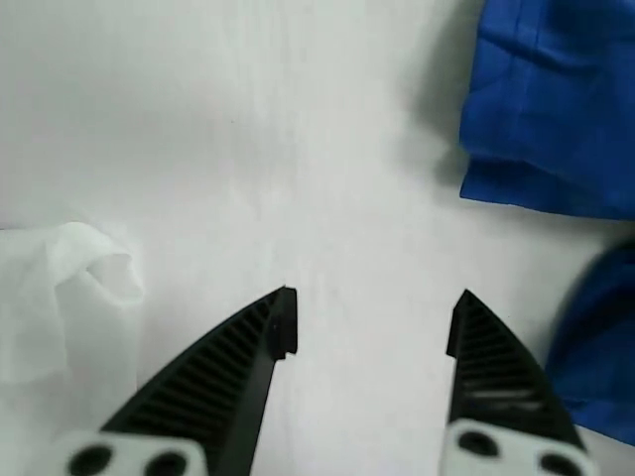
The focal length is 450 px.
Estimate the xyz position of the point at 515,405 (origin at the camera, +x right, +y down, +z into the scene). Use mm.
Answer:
(37, 31, 84)

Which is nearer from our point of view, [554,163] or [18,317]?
[554,163]

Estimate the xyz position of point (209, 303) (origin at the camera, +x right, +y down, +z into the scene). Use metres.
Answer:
(-0.052, 0.031, 0.215)

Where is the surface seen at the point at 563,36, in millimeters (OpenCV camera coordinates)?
(81, -67, 148)

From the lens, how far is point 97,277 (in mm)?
214

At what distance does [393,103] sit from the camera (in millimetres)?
185

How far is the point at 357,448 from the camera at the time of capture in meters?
0.236

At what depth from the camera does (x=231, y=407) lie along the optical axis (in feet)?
0.289

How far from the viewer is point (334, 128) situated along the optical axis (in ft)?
0.620

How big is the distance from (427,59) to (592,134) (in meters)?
0.068

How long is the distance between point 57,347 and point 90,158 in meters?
0.091

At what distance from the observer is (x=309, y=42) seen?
18.0cm

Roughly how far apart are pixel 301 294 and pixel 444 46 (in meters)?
0.122

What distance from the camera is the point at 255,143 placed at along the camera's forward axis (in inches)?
7.57

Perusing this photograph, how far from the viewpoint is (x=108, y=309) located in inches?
8.61

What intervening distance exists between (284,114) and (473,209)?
0.300 feet

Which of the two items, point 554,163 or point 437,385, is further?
point 437,385

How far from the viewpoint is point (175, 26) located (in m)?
0.182

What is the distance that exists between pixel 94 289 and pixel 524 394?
196 mm

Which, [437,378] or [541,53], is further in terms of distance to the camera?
[437,378]
